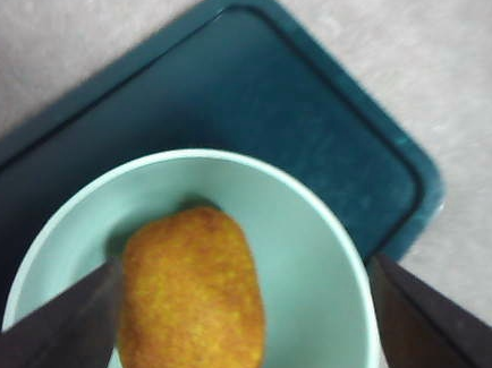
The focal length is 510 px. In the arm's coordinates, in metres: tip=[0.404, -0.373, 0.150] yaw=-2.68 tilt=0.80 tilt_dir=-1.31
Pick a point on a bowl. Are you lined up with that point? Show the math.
Bowl: at (322, 336)
Spot straight below the gripper: (217, 305)
Gap right in the image ~ 0.043 m
Gap up in the image ~ -0.009 m
Image right, in the arm's axes = (cos(yaw), sin(yaw)) = (cos(-2.68), sin(-2.68)) = (-0.895, -0.445)
Image up, in the arm's axes = (-sin(yaw), cos(yaw)) = (0.445, -0.895)
Move = gap right * image right + gap up * image up = 0.043 * (-0.895, -0.445) + (-0.009) * (0.445, -0.895) = (-0.042, -0.011) m
Target = tip + move = (0.404, -0.373) + (-0.042, -0.011) = (0.362, -0.384) m
Length of the move = sqrt((-0.042)**2 + (-0.011)**2) = 0.043 m
Lined up (within 0.02 m)? 0.043 >= 0.02, so no
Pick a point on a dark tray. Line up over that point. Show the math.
Dark tray: at (234, 78)
Spot straight below the gripper: (217, 305)
Gap right in the image ~ 0.011 m
Gap up in the image ~ 0.117 m
Image right, in the arm's axes = (cos(yaw), sin(yaw)) = (cos(-2.68), sin(-2.68)) = (-0.895, -0.445)
Image up, in the arm's axes = (-sin(yaw), cos(yaw)) = (0.445, -0.895)
Move = gap right * image right + gap up * image up = 0.011 * (-0.895, -0.445) + 0.117 * (0.445, -0.895) = (0.042, -0.110) m
Target = tip + move = (0.404, -0.373) + (0.042, -0.110) = (0.446, -0.483) m
Length of the move = sqrt(0.042**2 + (-0.110)**2) = 0.118 m
Already lined up (within 0.02 m)? 0.118 >= 0.02, so no
